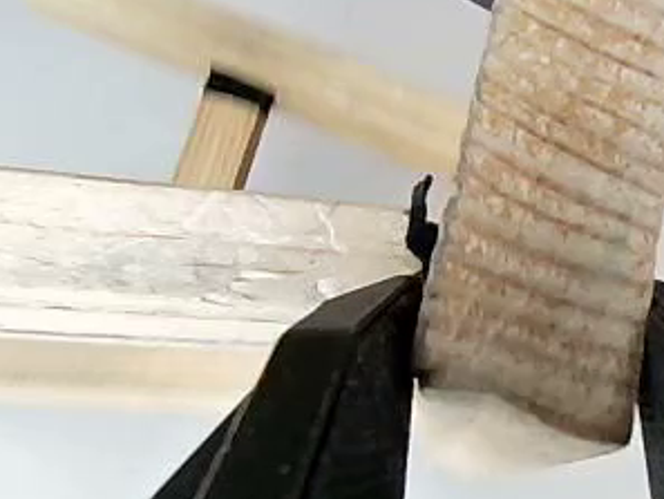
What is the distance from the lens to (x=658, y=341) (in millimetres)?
77

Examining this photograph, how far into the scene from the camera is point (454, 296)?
0.279ft

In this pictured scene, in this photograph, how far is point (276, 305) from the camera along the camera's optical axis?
0.111 meters

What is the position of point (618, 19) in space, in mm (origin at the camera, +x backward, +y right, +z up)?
(-93, 41, 34)

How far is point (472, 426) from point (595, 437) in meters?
0.017

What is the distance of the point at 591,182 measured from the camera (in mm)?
87

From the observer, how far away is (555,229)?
8.6cm

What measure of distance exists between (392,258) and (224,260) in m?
0.026

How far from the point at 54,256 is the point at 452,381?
0.063 metres

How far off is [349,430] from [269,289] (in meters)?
0.046

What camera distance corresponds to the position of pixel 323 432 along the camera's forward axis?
6.5 cm

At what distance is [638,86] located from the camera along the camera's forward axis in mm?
90

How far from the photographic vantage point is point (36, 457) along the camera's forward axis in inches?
11.76

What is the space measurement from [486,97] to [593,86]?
0.051 ft

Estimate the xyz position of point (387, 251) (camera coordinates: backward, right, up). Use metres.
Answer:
(-0.114, 0.009, 0.000)

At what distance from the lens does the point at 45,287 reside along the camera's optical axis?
4.40 inches

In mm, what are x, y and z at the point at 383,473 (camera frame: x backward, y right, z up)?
(-77, 6, -25)

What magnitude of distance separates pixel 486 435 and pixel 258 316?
0.132 ft
